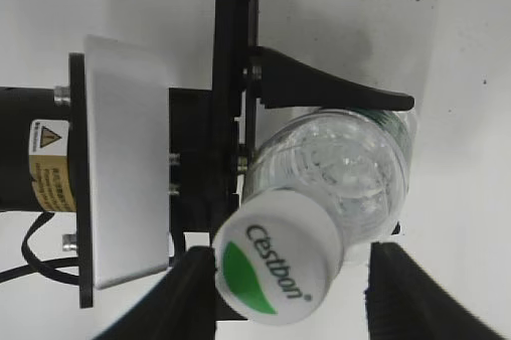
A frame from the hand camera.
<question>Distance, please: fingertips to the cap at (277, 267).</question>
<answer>0.8 centimeters</answer>
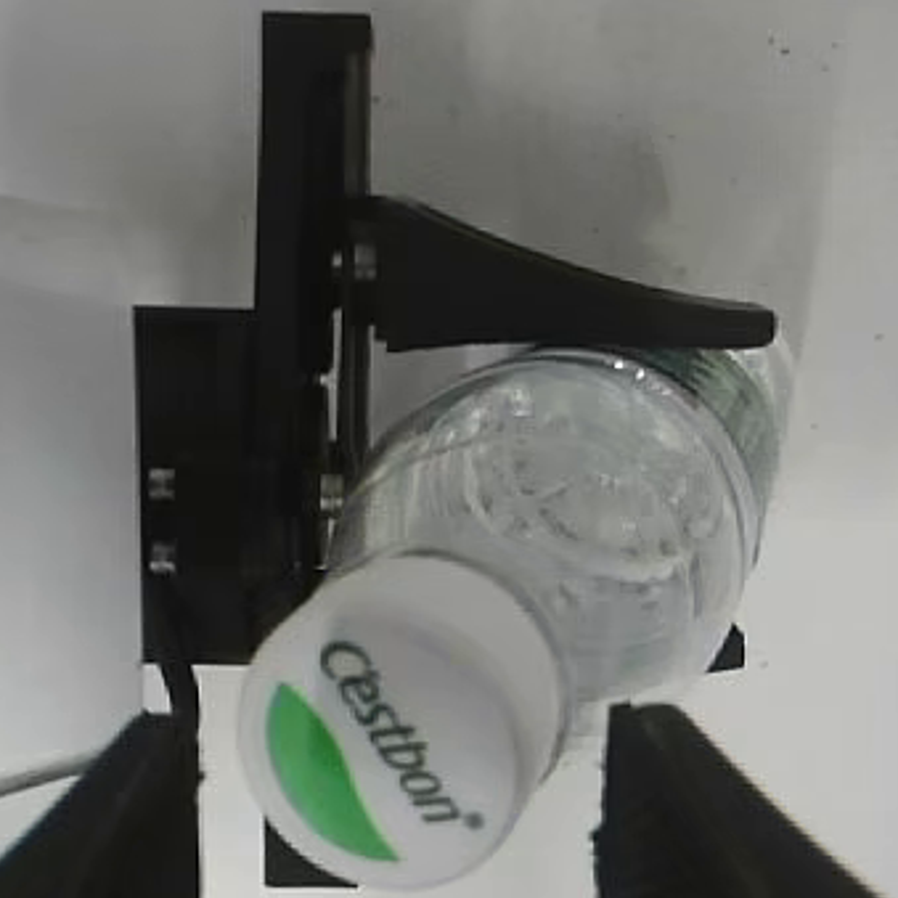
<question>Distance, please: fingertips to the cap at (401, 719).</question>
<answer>0.8 centimeters</answer>
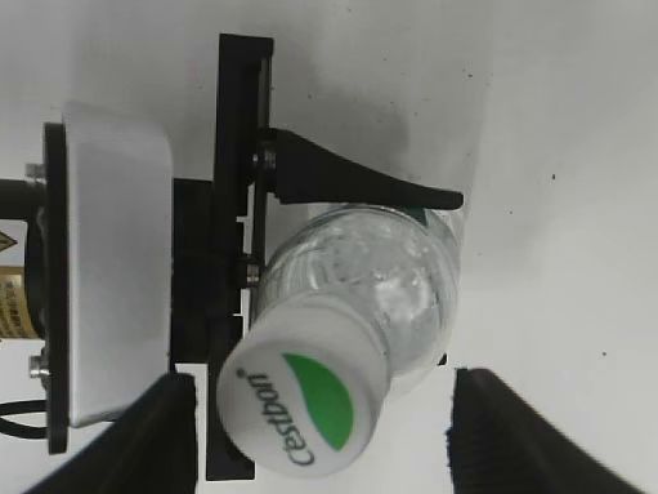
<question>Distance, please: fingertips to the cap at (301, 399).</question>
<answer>0.7 centimeters</answer>
